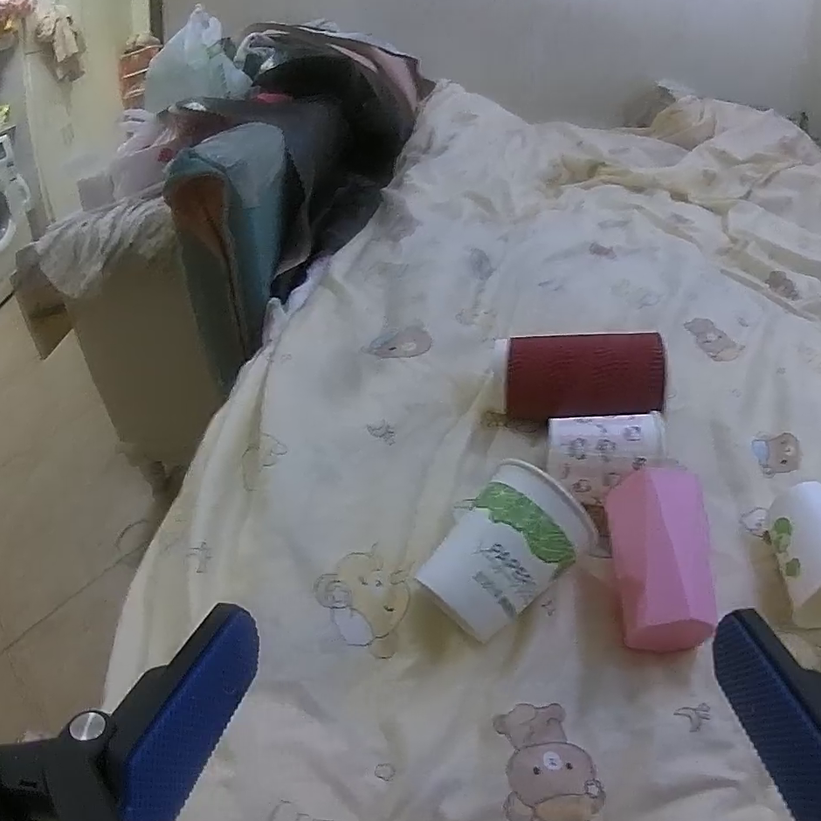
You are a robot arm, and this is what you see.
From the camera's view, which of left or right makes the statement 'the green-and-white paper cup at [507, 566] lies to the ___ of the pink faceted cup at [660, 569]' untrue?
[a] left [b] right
b
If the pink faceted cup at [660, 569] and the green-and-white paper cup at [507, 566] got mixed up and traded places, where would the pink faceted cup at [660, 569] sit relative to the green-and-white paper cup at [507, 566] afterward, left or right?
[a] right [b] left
b
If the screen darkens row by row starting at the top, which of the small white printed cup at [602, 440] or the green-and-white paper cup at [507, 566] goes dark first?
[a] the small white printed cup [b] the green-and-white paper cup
a
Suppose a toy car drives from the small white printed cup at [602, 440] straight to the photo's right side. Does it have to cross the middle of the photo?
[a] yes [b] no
b
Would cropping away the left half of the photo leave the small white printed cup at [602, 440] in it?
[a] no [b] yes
b
